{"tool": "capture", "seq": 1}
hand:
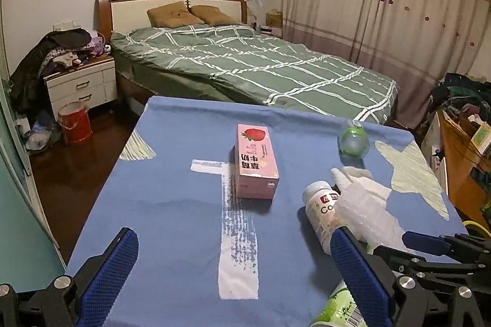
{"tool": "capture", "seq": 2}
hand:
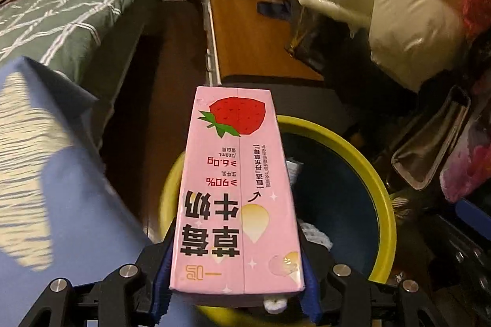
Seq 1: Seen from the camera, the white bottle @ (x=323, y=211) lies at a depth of 25.2 centimeters.
